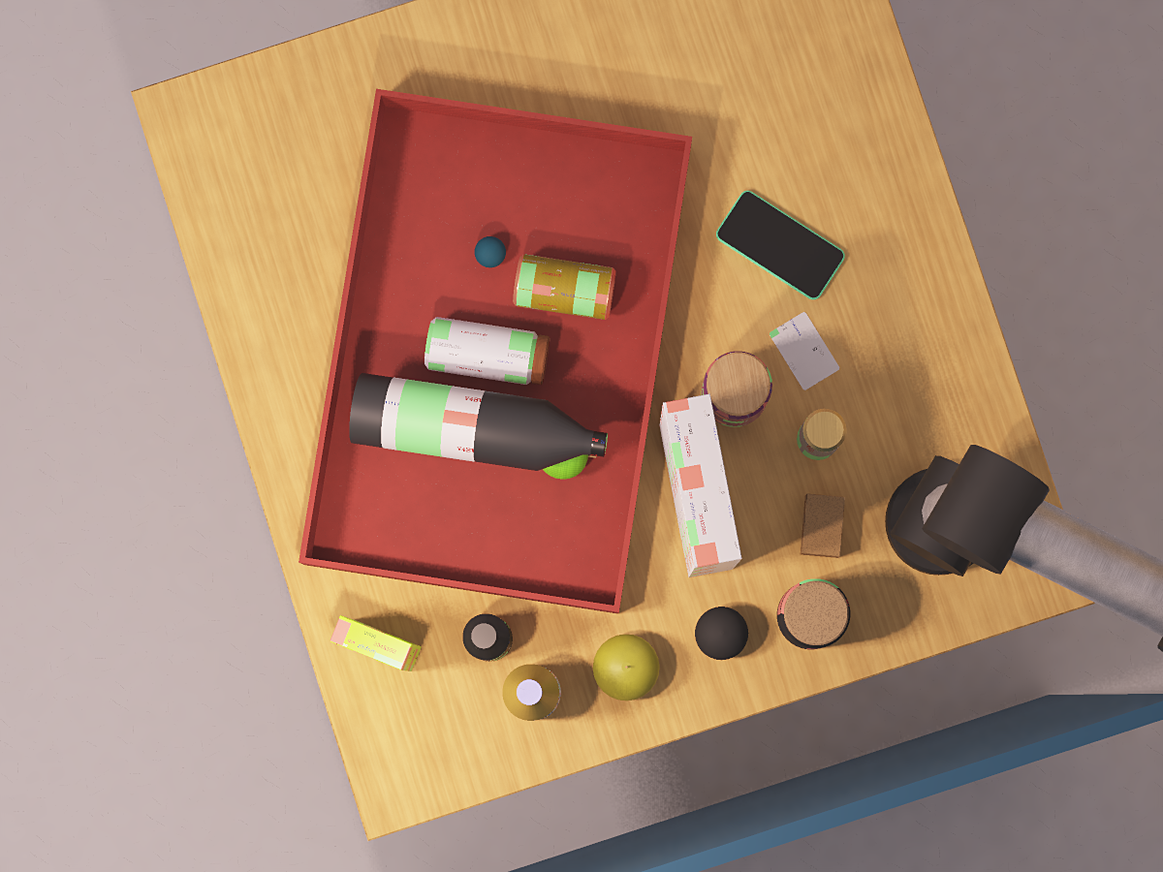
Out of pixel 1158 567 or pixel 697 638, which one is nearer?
pixel 1158 567

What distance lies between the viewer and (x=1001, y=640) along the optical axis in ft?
14.818

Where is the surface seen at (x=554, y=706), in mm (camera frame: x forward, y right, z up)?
(3627, -32, -327)

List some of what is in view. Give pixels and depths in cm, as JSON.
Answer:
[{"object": "bottle", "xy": [466, 424], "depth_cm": 365.3}]

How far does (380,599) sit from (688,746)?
2.882 feet

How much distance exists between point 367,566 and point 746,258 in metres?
0.617

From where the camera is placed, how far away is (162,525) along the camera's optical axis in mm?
4547

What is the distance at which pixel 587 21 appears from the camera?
3840 millimetres

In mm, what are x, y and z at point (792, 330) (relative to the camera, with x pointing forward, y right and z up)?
(3801, 267, 133)

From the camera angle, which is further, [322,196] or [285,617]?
[285,617]

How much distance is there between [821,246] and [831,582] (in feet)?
1.436

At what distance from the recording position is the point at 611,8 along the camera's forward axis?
384.1 cm

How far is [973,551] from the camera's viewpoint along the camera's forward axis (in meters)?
3.348

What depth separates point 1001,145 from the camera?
4582mm

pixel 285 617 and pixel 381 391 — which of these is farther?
pixel 285 617

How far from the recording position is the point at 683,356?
3.801m

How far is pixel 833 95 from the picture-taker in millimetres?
3828

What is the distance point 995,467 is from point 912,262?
1.703 feet
